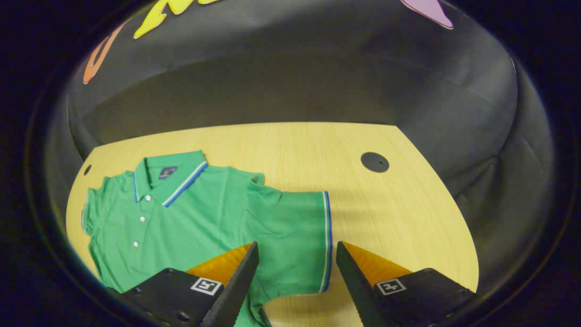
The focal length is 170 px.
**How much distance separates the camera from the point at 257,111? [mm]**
About 340 mm.

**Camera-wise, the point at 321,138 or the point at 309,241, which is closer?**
The point at 309,241.

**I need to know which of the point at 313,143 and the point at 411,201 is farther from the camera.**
The point at 313,143.

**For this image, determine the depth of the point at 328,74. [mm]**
About 266 mm.

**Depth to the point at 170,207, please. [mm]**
About 195 mm.

